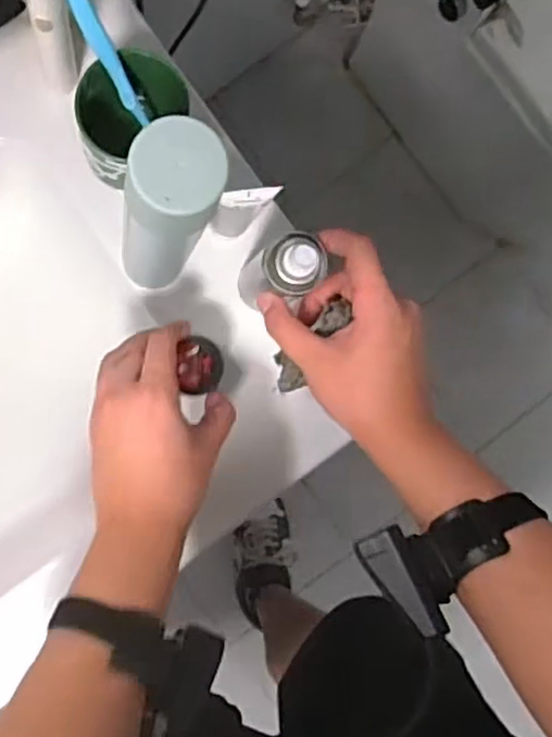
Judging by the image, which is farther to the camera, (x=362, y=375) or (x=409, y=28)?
(x=409, y=28)

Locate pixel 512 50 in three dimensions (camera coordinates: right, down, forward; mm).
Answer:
(332, -455, 1090)

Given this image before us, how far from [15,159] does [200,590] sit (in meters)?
0.988

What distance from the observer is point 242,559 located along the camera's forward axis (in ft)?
4.365

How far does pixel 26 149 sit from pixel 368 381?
1.221ft

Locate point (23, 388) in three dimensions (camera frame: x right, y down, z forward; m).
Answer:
(-0.259, 0.021, 0.718)

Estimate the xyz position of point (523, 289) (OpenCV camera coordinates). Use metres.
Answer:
(0.462, -0.150, 1.455)

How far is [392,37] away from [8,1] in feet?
2.927

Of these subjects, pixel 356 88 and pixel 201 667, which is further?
pixel 356 88

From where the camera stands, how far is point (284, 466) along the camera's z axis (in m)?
0.628

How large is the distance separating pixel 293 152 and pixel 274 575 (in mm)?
820

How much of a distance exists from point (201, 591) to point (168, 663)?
99.2 centimetres

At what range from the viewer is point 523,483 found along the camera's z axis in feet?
5.454

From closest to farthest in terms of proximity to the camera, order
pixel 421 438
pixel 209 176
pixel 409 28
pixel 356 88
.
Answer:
pixel 209 176 → pixel 421 438 → pixel 409 28 → pixel 356 88

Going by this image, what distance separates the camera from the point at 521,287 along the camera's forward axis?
1.454 meters

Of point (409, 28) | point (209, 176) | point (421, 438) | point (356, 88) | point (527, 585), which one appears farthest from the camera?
point (356, 88)

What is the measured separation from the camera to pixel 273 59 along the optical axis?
1.397 m

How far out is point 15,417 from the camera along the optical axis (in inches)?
28.28

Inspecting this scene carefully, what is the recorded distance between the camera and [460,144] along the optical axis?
1309 millimetres

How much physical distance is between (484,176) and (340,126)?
11.74 inches

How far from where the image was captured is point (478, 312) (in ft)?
4.741

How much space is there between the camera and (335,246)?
51.1 cm

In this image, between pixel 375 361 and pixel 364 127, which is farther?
pixel 364 127
